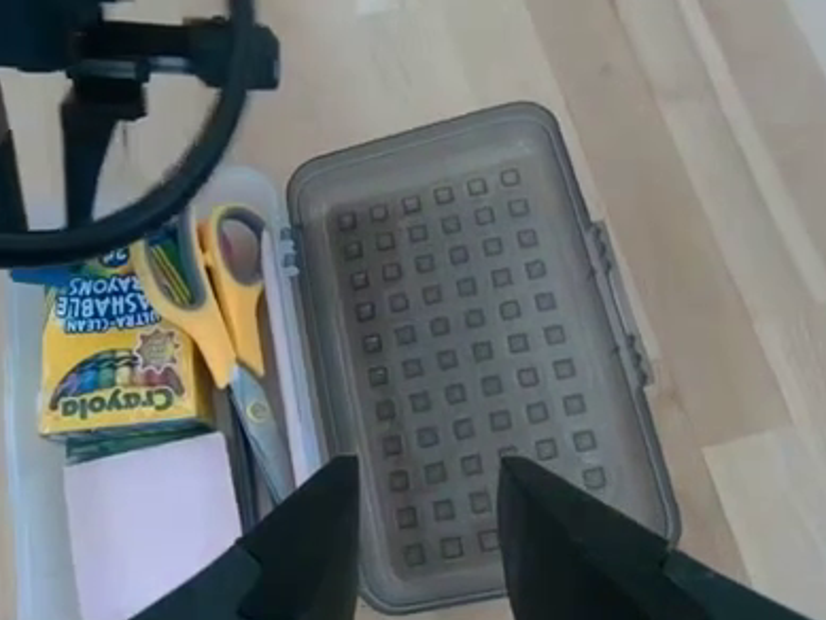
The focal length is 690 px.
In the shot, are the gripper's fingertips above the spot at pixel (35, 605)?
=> Yes.
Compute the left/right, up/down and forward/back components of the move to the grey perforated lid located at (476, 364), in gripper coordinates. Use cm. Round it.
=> The gripper should go 4cm to the right, 5cm down and 21cm forward.
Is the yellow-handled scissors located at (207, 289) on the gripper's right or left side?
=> I'd say left.
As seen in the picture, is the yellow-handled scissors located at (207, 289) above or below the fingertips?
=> In the picture, the yellow-handled scissors located at (207, 289) is above the fingertips.
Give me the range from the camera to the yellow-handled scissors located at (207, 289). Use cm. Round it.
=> 30cm.
